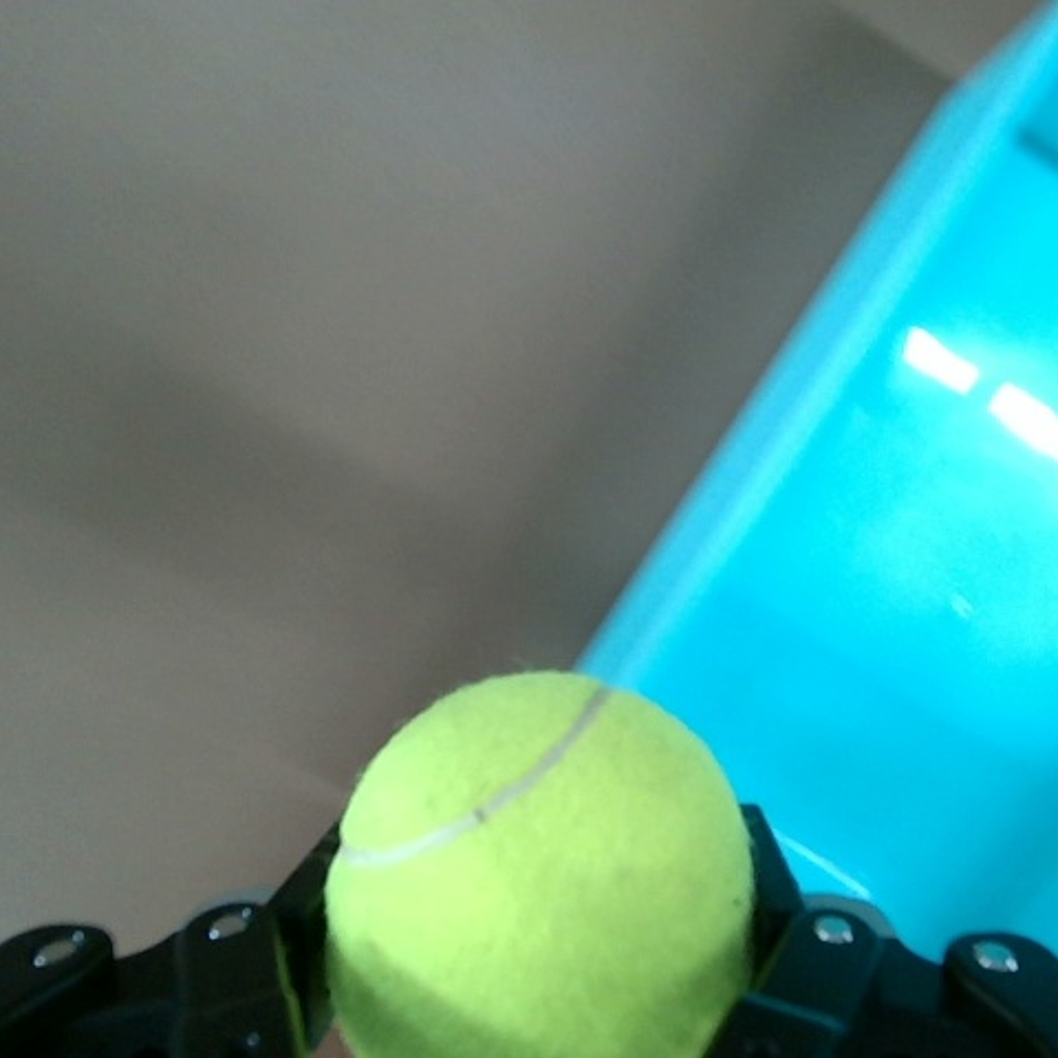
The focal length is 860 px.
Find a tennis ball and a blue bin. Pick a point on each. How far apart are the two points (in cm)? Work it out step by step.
Tennis ball: at (541, 887), depth: about 11.1 cm
Blue bin: at (977, 600), depth: about 32.4 cm
Difference across the image: about 14.9 cm
Depth difference = 32.4 - 11.1 = 21.3 cm
Straight-line distance = sqrt(difference across the image^2 + depth difference^2) = sqrt(14.9^2 + 21.3^2) = 26.0 cm
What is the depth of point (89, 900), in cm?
34.1
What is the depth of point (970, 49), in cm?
27.8
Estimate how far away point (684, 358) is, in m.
0.298
